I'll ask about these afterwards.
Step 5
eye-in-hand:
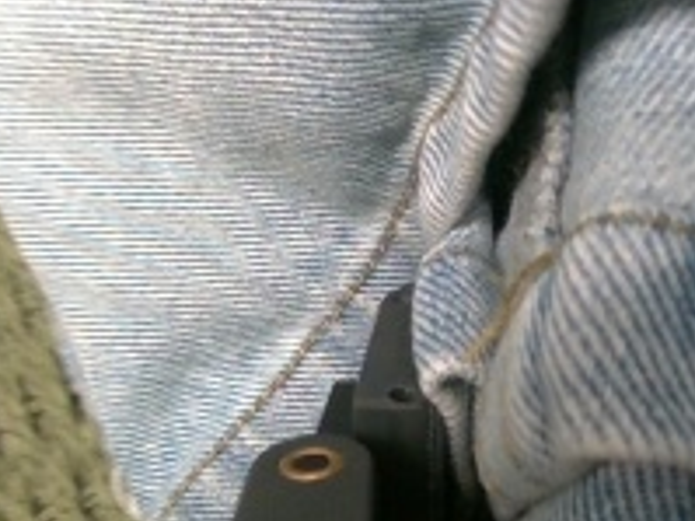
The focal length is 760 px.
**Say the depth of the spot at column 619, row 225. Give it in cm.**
6.1 centimetres.

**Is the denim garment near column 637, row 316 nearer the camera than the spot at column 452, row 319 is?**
Yes.

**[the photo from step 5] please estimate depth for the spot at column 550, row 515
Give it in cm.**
6.2 centimetres.

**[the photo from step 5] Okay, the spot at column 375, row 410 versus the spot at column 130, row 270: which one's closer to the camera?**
The spot at column 375, row 410.

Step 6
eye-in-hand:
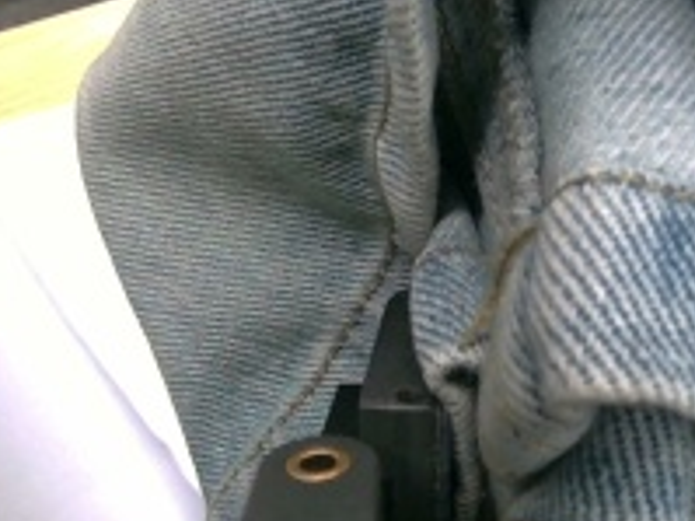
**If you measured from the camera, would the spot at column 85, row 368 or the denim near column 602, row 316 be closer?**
The denim near column 602, row 316.

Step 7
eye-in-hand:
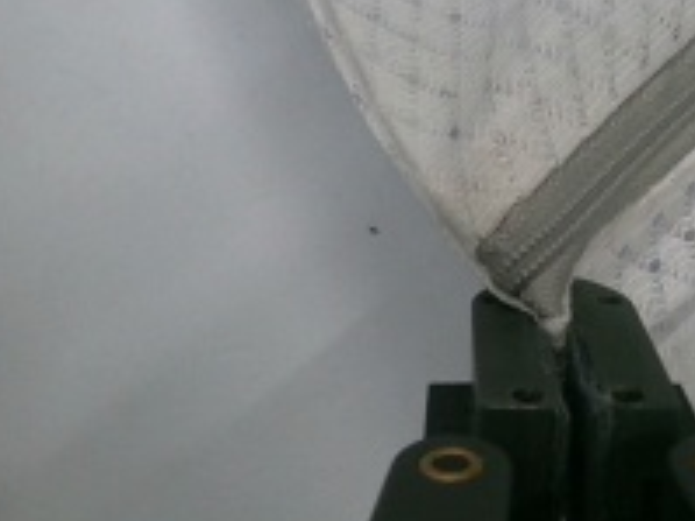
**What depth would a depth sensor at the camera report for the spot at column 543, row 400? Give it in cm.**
7.8 centimetres.

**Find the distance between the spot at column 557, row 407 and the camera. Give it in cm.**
7.7 centimetres.

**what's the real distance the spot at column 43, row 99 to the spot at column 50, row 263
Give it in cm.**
3.6 centimetres.

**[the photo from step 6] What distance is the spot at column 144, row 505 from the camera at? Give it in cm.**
30.4 centimetres.

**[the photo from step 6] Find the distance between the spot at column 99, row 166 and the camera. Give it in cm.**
11.6 centimetres.

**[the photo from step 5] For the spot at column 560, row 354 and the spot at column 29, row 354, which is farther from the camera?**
The spot at column 29, row 354.

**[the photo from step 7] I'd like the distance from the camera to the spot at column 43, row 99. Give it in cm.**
16.1 centimetres.

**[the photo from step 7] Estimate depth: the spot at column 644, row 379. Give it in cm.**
7.6 centimetres.

